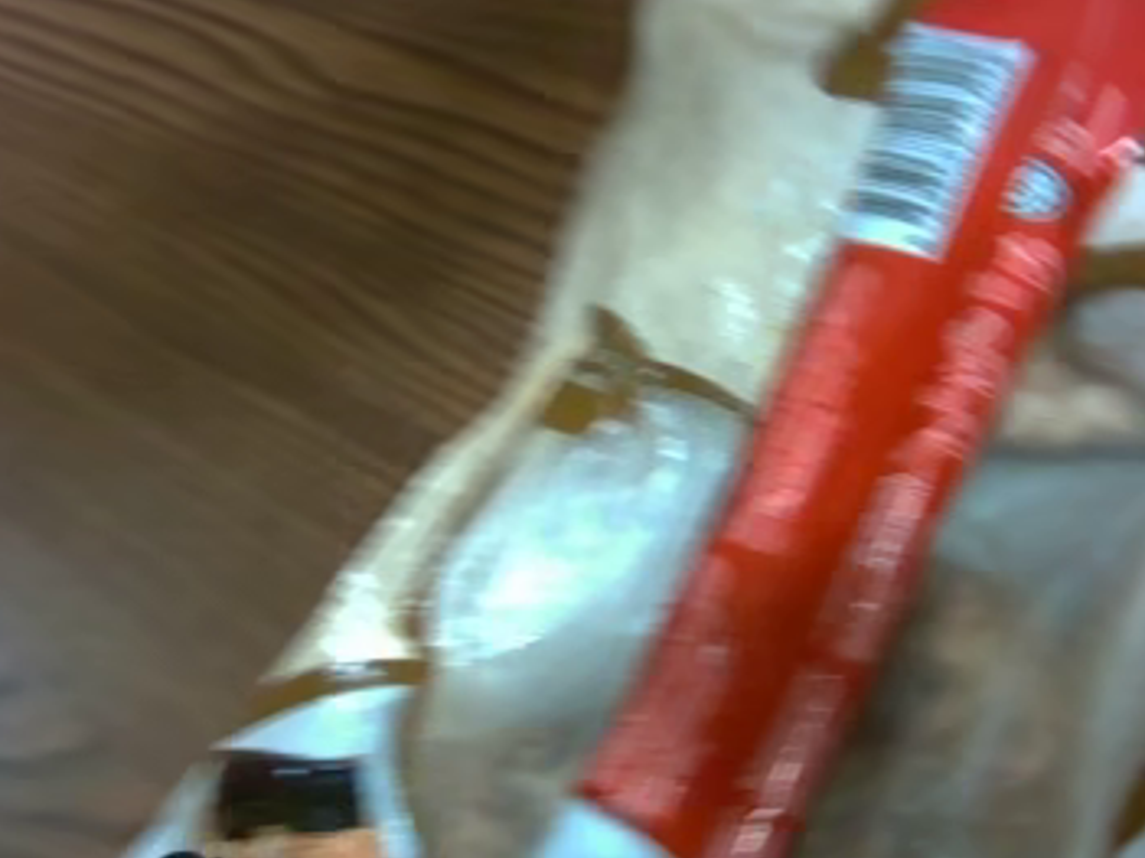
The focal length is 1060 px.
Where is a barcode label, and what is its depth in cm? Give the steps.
Pixel: (954, 79)
Opposite edges: (907, 254), (966, 33)
Size in the image = √((966 − 907)² + (254 − 33)²) = 229 px
True size ≈ 3.2 cm
Distance from the camera = focal length × true size ÷ size in the image = 1060 × 3.2 ÷ 229 = 14.8 cm
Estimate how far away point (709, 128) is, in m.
0.17
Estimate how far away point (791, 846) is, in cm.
13.5
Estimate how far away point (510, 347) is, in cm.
20.4
